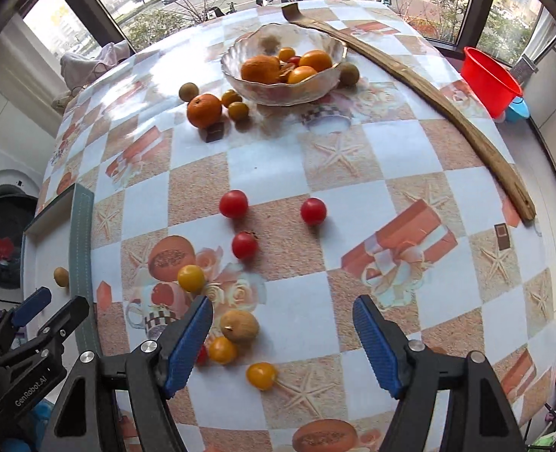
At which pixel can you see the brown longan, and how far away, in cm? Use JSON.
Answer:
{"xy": [239, 325], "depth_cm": 14.4}

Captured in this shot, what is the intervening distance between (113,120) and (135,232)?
229 mm

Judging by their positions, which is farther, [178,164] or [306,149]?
[178,164]

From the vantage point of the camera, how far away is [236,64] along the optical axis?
0.214 metres

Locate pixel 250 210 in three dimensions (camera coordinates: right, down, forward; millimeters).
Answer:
(-23, -13, 193)

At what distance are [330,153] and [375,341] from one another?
16.2cm

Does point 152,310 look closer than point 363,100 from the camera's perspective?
Yes

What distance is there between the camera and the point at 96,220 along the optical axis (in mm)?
226

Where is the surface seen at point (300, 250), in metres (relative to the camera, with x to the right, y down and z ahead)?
(0.017, 0.018, 0.177)

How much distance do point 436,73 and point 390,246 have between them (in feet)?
0.841

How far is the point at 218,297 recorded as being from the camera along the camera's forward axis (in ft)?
0.578

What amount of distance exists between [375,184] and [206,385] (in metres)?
0.222

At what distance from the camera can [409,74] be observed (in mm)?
201

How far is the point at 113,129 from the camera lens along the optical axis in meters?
0.273

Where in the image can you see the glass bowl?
[272,89]

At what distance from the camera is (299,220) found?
0.184 metres

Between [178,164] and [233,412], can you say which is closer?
[233,412]

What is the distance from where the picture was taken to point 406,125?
0.194 metres

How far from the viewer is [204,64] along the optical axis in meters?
0.276
